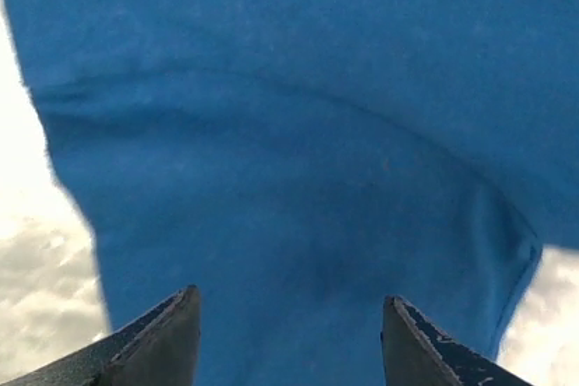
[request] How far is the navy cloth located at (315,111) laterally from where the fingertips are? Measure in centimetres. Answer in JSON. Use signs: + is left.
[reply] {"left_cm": -0.6}
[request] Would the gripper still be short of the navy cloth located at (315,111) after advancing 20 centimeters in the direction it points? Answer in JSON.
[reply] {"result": false}
